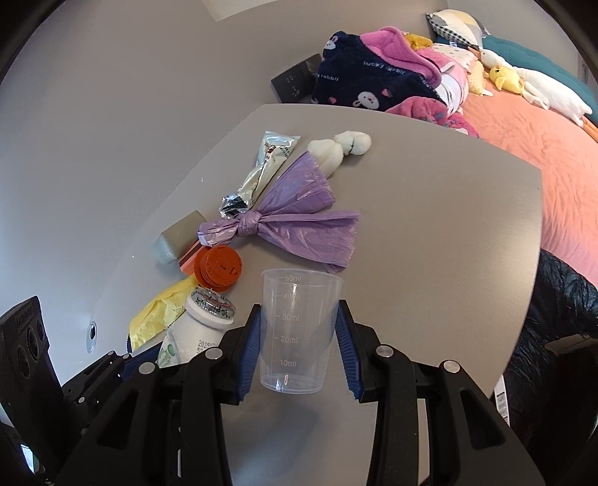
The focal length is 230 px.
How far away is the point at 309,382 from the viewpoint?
0.326ft

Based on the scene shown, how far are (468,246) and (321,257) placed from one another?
0.412 ft

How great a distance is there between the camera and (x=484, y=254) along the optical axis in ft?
0.462

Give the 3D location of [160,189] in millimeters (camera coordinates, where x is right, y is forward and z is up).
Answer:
(-245, 336, 109)

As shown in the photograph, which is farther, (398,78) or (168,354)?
(398,78)

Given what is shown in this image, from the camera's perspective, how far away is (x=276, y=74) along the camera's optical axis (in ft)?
1.243

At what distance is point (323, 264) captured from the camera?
189 mm

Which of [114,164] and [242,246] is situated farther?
[114,164]

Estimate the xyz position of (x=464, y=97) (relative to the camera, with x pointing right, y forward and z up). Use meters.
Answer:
(0.558, 0.489, 0.525)

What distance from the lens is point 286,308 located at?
9.6 centimetres

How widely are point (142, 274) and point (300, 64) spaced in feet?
1.747

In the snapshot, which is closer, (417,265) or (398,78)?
(417,265)

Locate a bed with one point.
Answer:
(542, 142)

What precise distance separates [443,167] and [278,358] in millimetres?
225

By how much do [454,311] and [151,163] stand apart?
0.442 metres

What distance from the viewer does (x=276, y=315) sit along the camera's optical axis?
0.099 m

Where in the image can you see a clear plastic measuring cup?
(299, 329)

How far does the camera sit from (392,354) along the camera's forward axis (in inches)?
2.89

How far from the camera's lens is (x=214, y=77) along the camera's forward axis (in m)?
0.299
